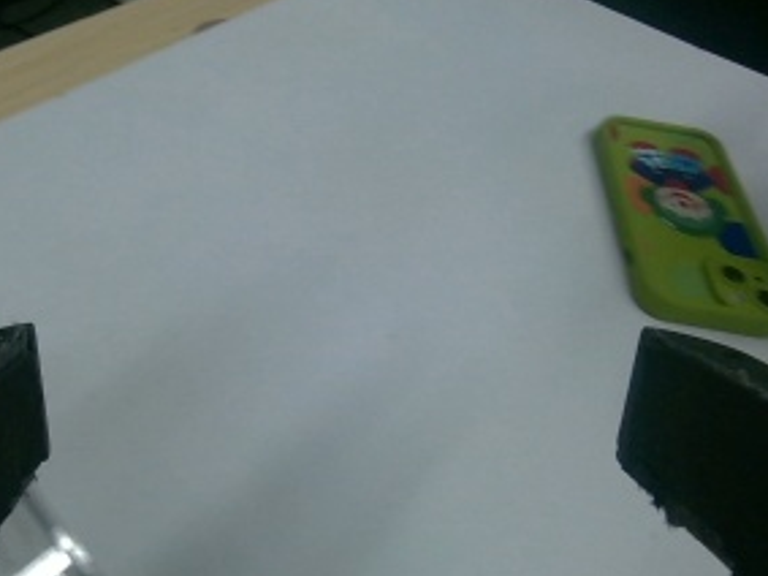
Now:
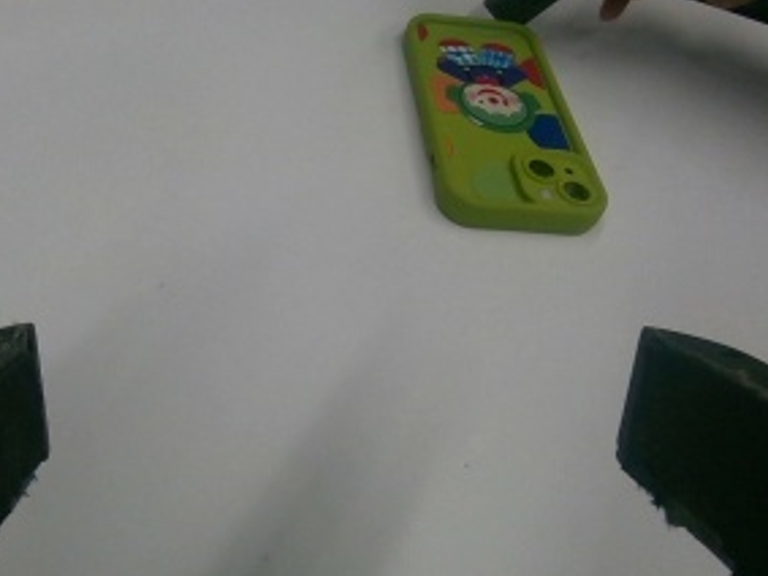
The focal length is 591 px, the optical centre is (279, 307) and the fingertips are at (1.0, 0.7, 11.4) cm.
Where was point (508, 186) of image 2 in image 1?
[701, 287]
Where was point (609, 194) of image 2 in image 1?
out of view
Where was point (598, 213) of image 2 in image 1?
out of view
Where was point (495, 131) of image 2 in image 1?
[687, 234]
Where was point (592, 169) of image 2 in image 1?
out of view
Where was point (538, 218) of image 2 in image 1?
[730, 320]
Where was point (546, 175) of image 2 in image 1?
[738, 281]
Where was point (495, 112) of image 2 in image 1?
[685, 215]
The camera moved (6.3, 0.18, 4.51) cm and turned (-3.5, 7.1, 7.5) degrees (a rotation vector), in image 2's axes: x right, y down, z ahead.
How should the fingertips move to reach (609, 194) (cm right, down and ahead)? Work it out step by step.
Match in image 1: out of view, so can't triangulate
Depth ≈ 28.0 cm
Right of the camera = (x - centre x) * depth / focal length = (609 - 279) * 28.0 / 591 = 15.6 cm
Down from the camera = (y - centre y) * depth / focal length = (194 - 307) * 28.0 / 591 = -5.4 cm
From the fingertips = (right, down, depth) - fingertips = (15.6, -5.4, 28.0) - (1.0, 0.7, 11.4) = (14.6, -6.1, 16.6) cm
If I closed now, would that point be between the fingertips? no
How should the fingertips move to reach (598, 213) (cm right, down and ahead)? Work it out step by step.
Match in image 1: out of view, so can't triangulate
Depth ≈ 25.6 cm
Right of the camera = (x - centre x) * depth / focal length = (598 - 279) * 25.6 / 591 = 13.8 cm
Down from the camera = (y - centre y) * depth / focal length = (213 - 307) * 25.6 / 591 = -4.1 cm
From the fingertips = (right, down, depth) - fingertips = (13.8, -4.1, 25.6) - (1.0, 0.7, 11.4) = (12.8, -4.8, 14.2) cm
If I closed now, would that point be between the fingertips? no
